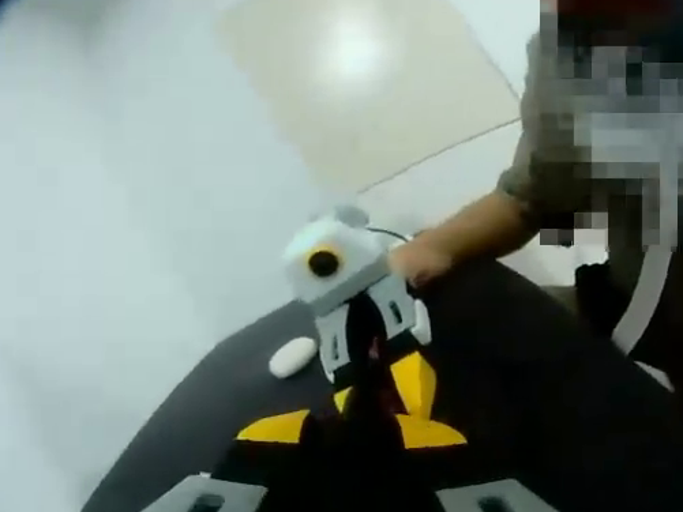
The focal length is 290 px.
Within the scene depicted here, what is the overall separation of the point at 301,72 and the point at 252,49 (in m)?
0.169

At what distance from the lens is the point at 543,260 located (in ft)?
2.045

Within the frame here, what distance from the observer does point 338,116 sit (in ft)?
2.102

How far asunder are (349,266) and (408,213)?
491mm

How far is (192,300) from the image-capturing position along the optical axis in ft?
2.475

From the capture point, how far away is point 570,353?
0.124 meters

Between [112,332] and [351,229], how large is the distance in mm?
596

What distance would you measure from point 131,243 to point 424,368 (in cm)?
78.6

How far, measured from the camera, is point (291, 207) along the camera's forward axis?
0.691 metres

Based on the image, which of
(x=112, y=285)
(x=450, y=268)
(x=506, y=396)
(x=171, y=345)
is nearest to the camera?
(x=506, y=396)

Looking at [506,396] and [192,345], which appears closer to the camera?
[506,396]

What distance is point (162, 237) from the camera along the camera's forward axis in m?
0.719

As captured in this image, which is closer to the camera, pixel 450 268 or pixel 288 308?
pixel 450 268

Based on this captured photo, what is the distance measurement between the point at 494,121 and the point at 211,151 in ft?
2.386

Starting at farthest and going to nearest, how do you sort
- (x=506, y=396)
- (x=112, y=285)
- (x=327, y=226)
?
(x=112, y=285) → (x=327, y=226) → (x=506, y=396)

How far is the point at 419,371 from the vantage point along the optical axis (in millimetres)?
155

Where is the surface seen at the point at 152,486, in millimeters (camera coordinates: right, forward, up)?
(-228, 198, -259)

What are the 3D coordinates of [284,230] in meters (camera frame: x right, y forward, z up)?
(-0.141, 0.703, 0.063)

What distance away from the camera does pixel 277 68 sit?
0.617 metres

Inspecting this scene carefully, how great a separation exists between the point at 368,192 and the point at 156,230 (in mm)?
607

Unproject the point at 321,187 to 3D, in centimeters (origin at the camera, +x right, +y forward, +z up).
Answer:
(-4.9, 67.9, 16.5)

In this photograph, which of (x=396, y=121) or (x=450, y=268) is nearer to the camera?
(x=450, y=268)

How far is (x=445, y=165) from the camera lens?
645mm
